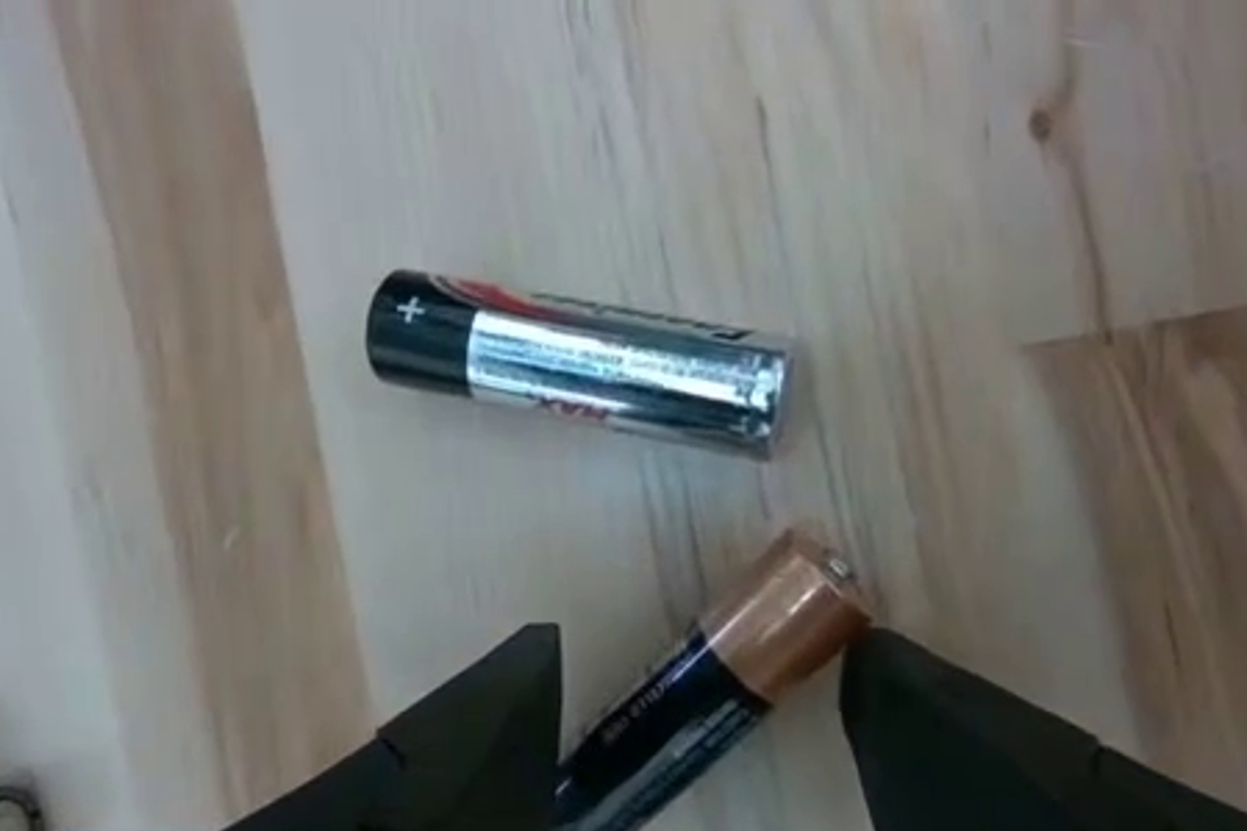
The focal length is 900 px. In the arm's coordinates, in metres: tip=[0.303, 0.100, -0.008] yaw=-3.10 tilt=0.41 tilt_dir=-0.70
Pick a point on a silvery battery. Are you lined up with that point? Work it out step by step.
Silvery battery: at (665, 376)
Spot straight below the gripper: (711, 667)
Gap right in the picture: about -0.002 m
Gap up in the picture: about 0.034 m
Picture right, in the arm's axes = (cos(yaw), sin(yaw)) = (cos(-3.10), sin(-3.10)) = (-0.999, -0.042)
Picture up, in the arm's axes = (-sin(yaw), cos(yaw)) = (0.042, -0.999)
Move = gap right * picture right + gap up * picture up = -0.002 * (-0.999, -0.042) + 0.034 * (0.042, -0.999) = (0.003, -0.034) m
New position = tip + move = (0.303, 0.100) + (0.003, -0.034) = (0.306, 0.066) m
Distance to move = sqrt(0.003^2 + (-0.034)^2) = 0.034 m
Lined up (within 0.02 m)? 0.034 >= 0.02, so no
